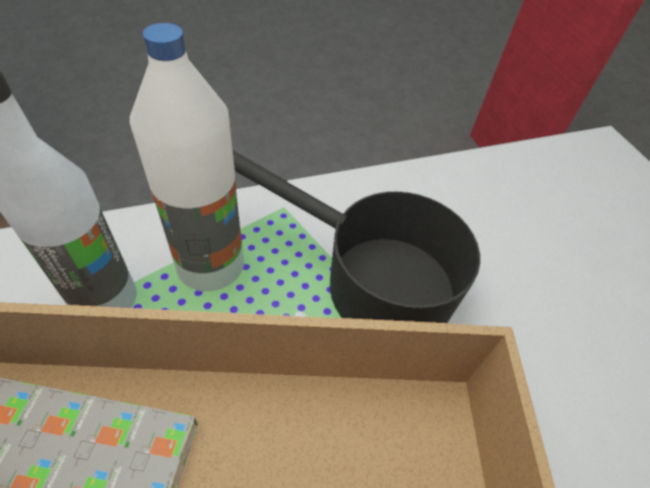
Which is nearer in depth, the bottle at (x=188, y=163) or the pot at (x=388, y=251)? Answer in a sentence.
The bottle is nearer the lens.
Compute the depth of the surface at (x=310, y=110) in camera coordinates. Roughly is fine. Answer in a sentence.
The camera is 231 cm from the surface at (x=310, y=110).
Based on this photo, what's the distance between the pot at (x=388, y=251) and the bottle at (x=188, y=163)? Roughly is fine. Tell me briefly.
Looks like 32 cm.
Say which is nearer to the lens: the surface at (x=9, y=287) or the surface at (x=131, y=63). Answer in a sentence.
The surface at (x=9, y=287) is closer to the camera.
depth from camera for the surface at (x=10, y=364)
Roughly is fine. Tell me briefly.
Around 50 cm.
What distance is the surface at (x=411, y=61) from the camera at? Roughly is fine. Tell me briefly.
Roughly 267 cm.
In this picture, how far from the camera is the surface at (x=213, y=472)? Roughly is fine. Tell me briefly.
Depth: 45 cm.
